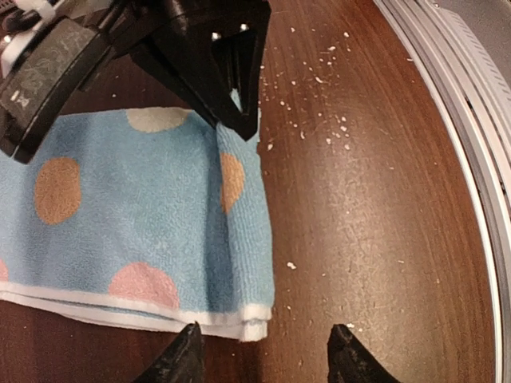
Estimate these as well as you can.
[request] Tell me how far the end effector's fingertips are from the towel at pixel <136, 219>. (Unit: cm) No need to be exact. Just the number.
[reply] 9
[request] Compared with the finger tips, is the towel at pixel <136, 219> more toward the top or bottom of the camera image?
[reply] top
